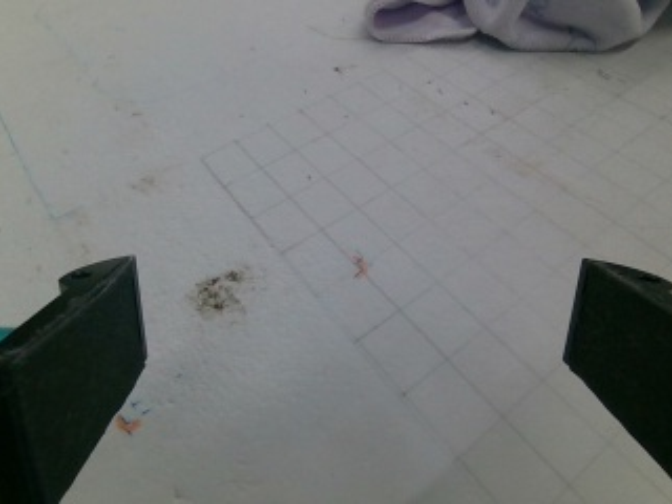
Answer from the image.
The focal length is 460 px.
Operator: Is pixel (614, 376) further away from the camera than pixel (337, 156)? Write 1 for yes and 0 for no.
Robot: 0
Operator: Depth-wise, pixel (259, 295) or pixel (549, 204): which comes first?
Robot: pixel (259, 295)
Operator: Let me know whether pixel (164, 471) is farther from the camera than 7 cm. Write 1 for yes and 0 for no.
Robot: 1
